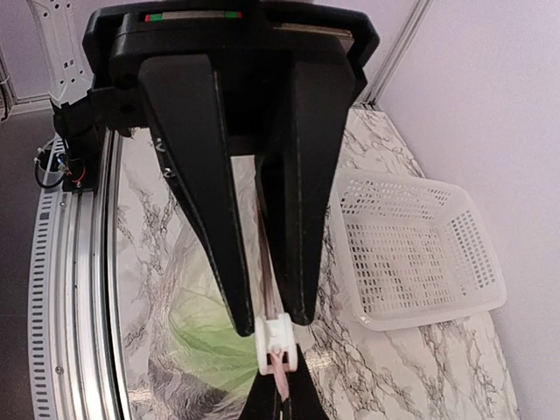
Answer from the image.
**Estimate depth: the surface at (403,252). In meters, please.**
In this image, the depth of the surface at (403,252) is roughly 0.549 meters.

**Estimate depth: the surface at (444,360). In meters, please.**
In this image, the depth of the surface at (444,360) is roughly 0.443 meters.

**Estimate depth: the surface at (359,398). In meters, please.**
In this image, the depth of the surface at (359,398) is roughly 0.383 meters.

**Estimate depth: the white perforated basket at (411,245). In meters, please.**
In this image, the depth of the white perforated basket at (411,245) is roughly 0.565 meters.

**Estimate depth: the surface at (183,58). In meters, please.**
In this image, the depth of the surface at (183,58) is roughly 0.068 meters.

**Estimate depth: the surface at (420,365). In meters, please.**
In this image, the depth of the surface at (420,365) is roughly 0.431 meters.

